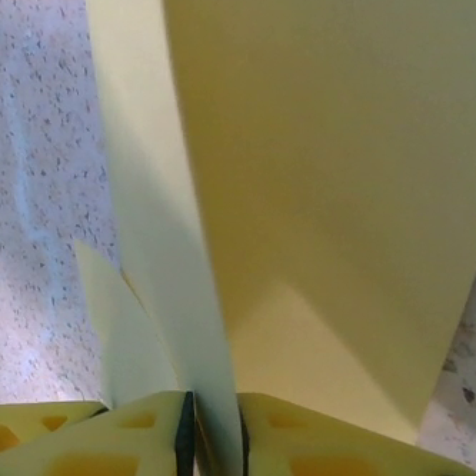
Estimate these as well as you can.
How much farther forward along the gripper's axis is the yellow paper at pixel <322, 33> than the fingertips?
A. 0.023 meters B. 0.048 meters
A
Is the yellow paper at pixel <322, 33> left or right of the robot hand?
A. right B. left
A
